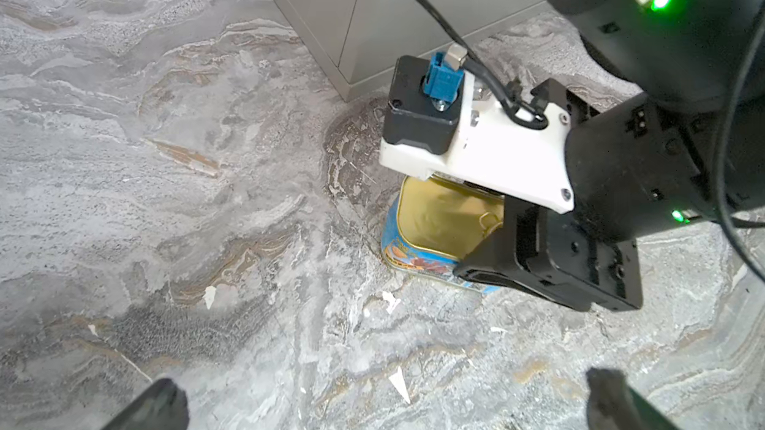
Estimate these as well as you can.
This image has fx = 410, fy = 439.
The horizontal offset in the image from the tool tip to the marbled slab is 0.198 m left.
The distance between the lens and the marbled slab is 0.280 m.
